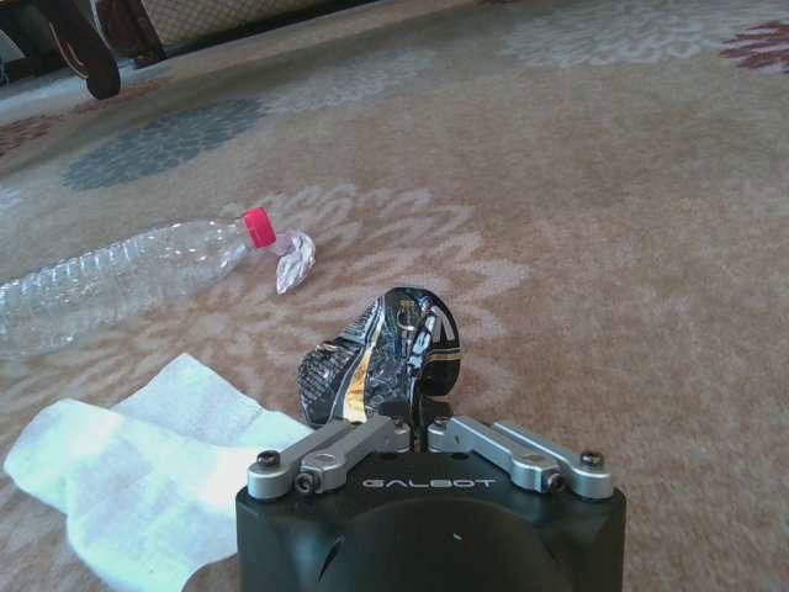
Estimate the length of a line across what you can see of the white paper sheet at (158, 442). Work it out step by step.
True size ≈ 12.1 cm
Opposite edges: (84, 562), (205, 367)
Apparent size = √((205 - 84)² + (562 - 367)²) = 229 px
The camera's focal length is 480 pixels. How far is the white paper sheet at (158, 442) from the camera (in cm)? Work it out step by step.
Depth = focal length × true size / apparent size = 480 × 12.1 / 229 = 25.4 cm
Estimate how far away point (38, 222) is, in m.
0.65
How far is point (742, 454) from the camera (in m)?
0.20
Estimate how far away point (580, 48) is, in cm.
67.5
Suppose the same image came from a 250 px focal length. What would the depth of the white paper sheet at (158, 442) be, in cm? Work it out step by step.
Depth = focal length × true size / apparent size = 250 × 12.1 / 229 = 13.2 cm
